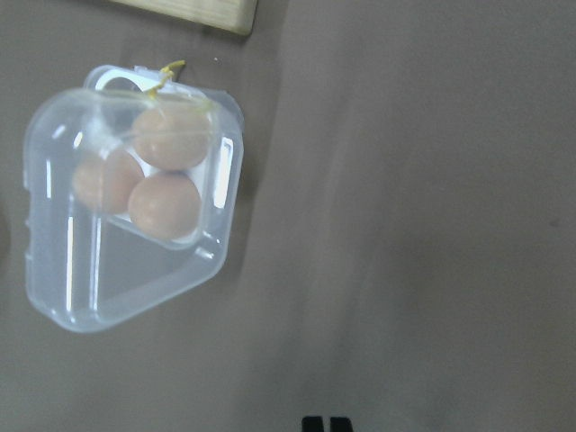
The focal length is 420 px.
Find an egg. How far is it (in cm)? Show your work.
Position in the image: (165, 202)
Endpoints: (128, 206), (200, 206)
Apparent size = 200 − 128 = 72 px
Actual size ≈ 4.4 cm
Distance from the camera = focal length × actual size / apparent size = 420 × 4.4 / 72 = 25.7 cm
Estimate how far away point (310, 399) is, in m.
0.293
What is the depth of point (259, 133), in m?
0.261
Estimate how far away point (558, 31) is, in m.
0.185
